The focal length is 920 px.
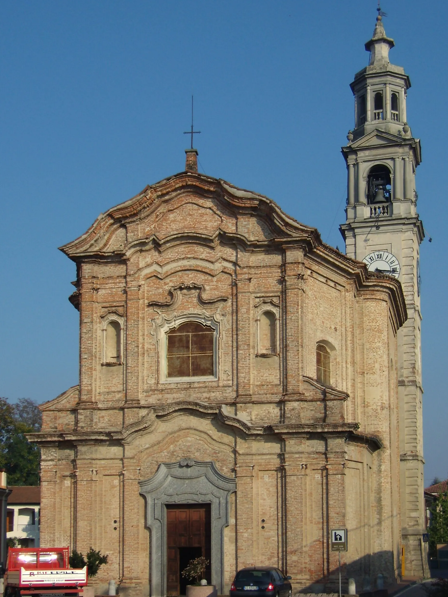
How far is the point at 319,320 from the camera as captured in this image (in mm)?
32792

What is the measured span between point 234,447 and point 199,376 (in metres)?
2.84

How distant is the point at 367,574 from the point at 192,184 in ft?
48.8

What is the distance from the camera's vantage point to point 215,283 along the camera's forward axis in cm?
3180

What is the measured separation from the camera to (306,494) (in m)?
29.3

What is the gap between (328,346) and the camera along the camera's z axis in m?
33.5

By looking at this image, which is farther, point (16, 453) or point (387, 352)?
point (16, 453)

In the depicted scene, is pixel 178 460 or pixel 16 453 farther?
pixel 16 453

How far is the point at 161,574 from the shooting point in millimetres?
29519

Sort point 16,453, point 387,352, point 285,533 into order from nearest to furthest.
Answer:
point 285,533, point 387,352, point 16,453

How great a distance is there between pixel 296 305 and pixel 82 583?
1119 cm

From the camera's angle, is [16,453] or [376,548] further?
[16,453]

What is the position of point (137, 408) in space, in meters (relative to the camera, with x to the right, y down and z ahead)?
(-2.90, 3.68, 31.01)

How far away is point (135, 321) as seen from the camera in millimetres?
31859

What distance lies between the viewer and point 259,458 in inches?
1175

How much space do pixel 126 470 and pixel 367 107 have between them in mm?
31810

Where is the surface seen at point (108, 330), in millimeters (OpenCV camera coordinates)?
(-4079, 1134, 32551)

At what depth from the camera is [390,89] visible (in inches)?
2141

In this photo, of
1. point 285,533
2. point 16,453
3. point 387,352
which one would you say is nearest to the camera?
point 285,533

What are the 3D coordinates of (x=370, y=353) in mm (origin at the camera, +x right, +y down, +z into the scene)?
(5700, 2134, 35745)

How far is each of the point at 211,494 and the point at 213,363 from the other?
442 cm

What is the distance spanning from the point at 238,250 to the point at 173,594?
11.6 meters

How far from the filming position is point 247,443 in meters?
29.9
